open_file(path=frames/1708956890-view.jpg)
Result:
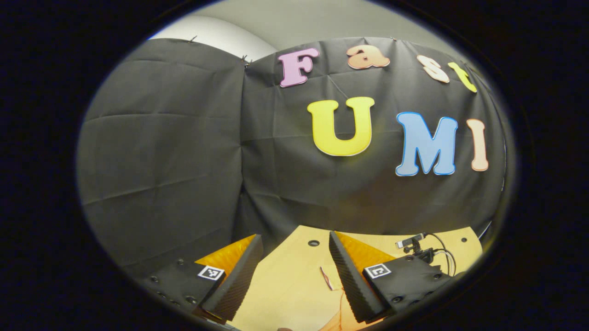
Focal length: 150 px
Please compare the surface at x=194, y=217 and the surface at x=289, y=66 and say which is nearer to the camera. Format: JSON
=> {"answer": "surface at x=194, y=217"}
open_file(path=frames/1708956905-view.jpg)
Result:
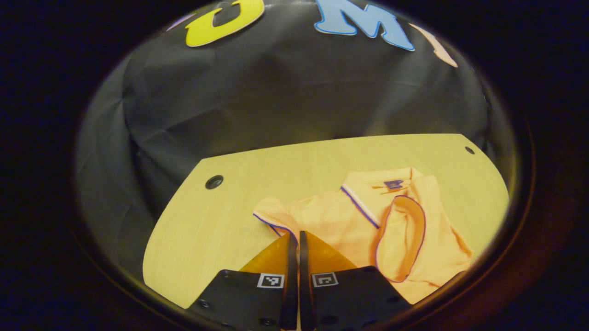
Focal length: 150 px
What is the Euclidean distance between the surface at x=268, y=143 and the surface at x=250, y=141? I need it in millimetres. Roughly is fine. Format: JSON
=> {"answer_mm": 58}
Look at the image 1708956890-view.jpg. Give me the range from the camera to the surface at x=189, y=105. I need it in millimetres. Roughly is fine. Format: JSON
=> {"answer_mm": 600}
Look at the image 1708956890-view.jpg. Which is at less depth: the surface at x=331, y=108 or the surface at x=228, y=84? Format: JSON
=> {"answer": "surface at x=331, y=108"}
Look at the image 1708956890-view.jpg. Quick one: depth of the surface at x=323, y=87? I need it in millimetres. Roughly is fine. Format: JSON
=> {"answer_mm": 679}
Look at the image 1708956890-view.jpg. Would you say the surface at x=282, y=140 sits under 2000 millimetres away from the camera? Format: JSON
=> {"answer": true}
